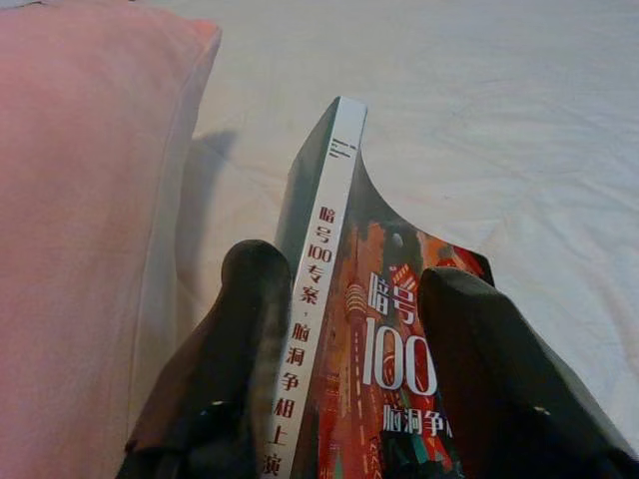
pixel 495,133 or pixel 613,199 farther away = Pixel 495,133.
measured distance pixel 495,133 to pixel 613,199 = 0.10 meters.
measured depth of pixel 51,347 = 0.12 meters.
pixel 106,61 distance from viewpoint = 0.19 meters.
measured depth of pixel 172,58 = 0.22 meters.
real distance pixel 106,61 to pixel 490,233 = 0.23 meters.
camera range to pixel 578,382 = 0.06 meters.
